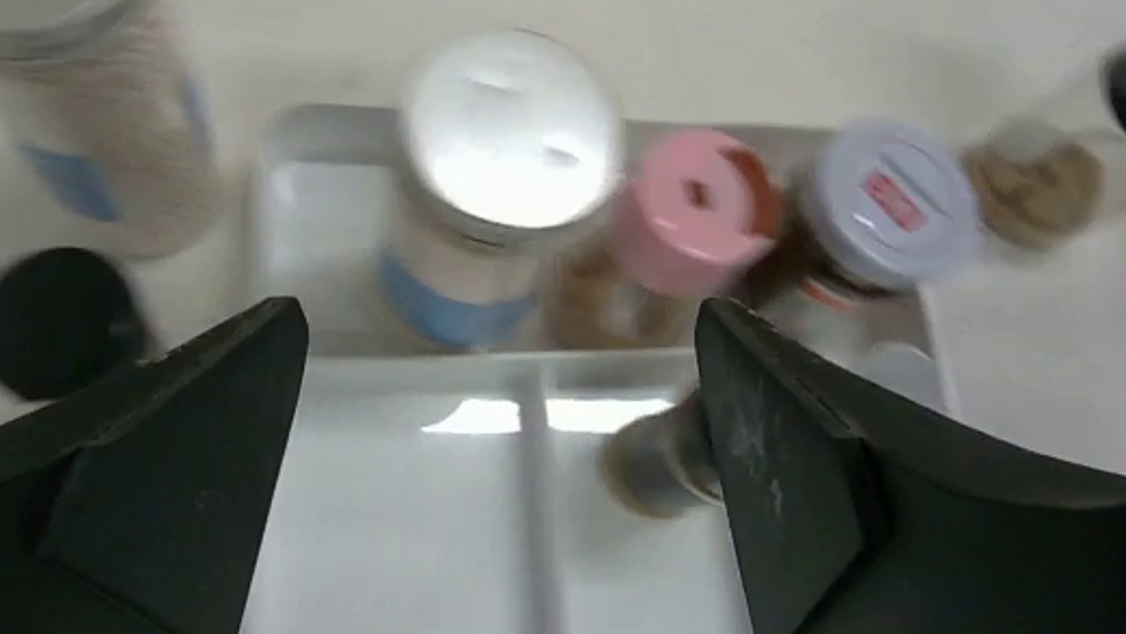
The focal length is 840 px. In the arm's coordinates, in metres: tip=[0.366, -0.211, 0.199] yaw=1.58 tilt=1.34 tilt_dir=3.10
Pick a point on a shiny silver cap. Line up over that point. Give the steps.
Shiny silver cap: pixel (512, 132)
Going straight down, the gripper lands at: (400, 481)
Offset right in the image ≈ 0.011 m
Offset up in the image ≈ 0.062 m
Image right, in the arm's axes = (cos(yaw), sin(yaw)) = (cos(1.58), sin(1.58)) = (-0.009, 1.000)
Image up, in the arm's axes = (-sin(yaw), cos(yaw)) = (-1.000, -0.009)
Move = offset right · image right + offset up · image up = 0.011 · (-0.009, 1.000) + 0.062 · (-1.000, -0.009) = (-0.062, 0.010) m
New position = tip + move = (0.366, -0.211) + (-0.062, 0.010) = (0.304, -0.201) m
Distance to move = √((-0.062)² + 0.010²) = 0.063 m
Lined up already (within 0.02 m)? 0.063 ≥ 0.02, so no
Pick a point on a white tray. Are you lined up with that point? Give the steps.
White tray: pixel (456, 581)
Going straight down, the gripper lands at: (400, 481)
Offset right in the image ≈ 0.023 m
Offset up in the image ≈ -0.033 m
Image right, in the arm's axes = (cos(yaw), sin(yaw)) = (cos(1.58), sin(1.58)) = (-0.009, 1.000)
Image up, in the arm's axes = (-sin(yaw), cos(yaw)) = (-1.000, -0.009)
Move = offset right · image right + offset up · image up = 0.023 · (-0.009, 1.000) + (-0.033) · (-1.000, -0.009) = (0.033, 0.023) m
New position = tip + move = (0.366, -0.211) + (0.033, 0.023) = (0.399, -0.188) m
Distance to move = √(0.033² + 0.023²) = 0.040 m
Lined up (within 0.02 m)? 0.040 ≥ 0.02, so no
